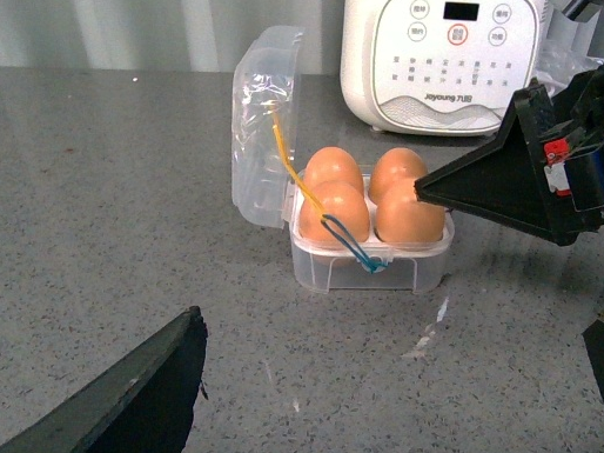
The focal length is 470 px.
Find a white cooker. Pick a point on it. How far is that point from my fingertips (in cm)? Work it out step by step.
Where the fingertips would meet: at (395, 325), depth ≈ 10.2 cm
White cooker: at (449, 7), depth ≈ 41.5 cm
Ahead = object depth − fingertip depth = 41.5 − 10.2 = 31.3 cm
Right of the fingertips ≈ 7.6 cm
Down from the fingertips ≈ -21.5 cm
Straight-line distance = √(ahead² + right² + down²) = √(31.3² + 7.6² + (-21.5)²) = 38.7 cm
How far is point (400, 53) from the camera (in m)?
0.437
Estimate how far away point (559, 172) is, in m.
0.185
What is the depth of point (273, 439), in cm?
20.7
